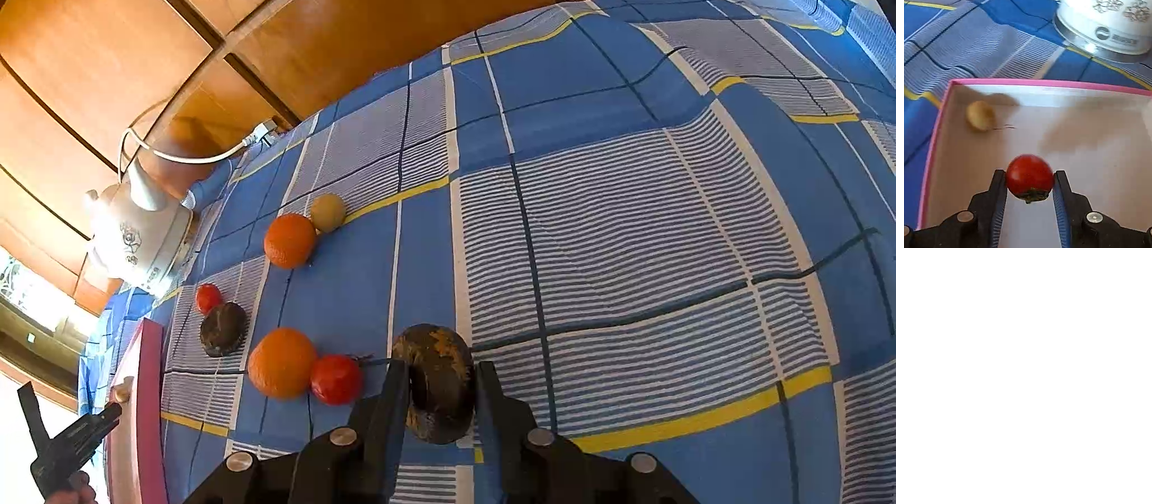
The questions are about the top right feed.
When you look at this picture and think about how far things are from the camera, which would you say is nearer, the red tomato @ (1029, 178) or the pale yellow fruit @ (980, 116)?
the red tomato
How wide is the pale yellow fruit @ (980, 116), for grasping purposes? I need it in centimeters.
2.2 cm
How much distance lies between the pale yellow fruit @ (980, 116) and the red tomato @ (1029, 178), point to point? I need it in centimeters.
6.9 cm
